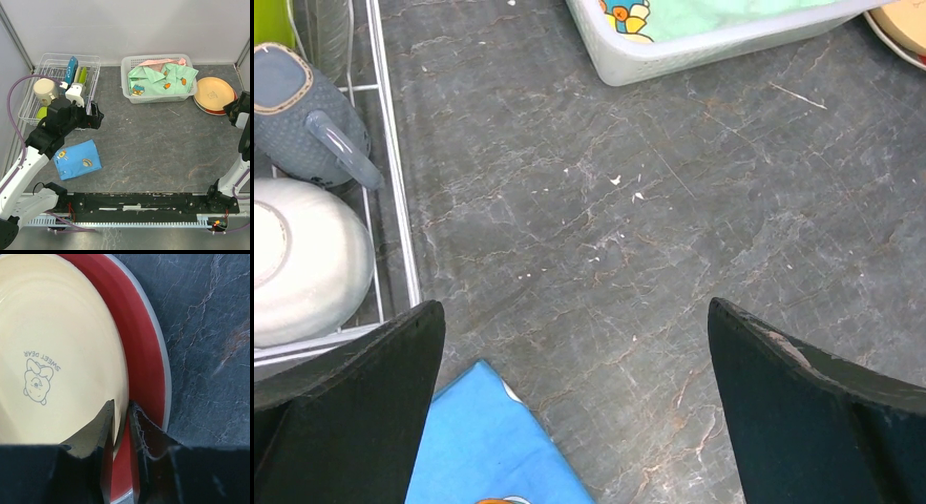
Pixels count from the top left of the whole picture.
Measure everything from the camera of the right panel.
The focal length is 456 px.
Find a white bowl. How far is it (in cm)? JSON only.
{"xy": [270, 263], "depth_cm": 25.9}
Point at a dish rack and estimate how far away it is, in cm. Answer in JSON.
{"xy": [396, 189], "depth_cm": 31.5}
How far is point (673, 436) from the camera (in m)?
0.371
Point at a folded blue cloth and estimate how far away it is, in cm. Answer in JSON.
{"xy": [479, 442], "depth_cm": 32.9}
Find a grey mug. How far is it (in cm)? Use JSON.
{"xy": [297, 110], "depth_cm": 26.3}
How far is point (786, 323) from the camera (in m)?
0.414
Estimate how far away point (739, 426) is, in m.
0.119
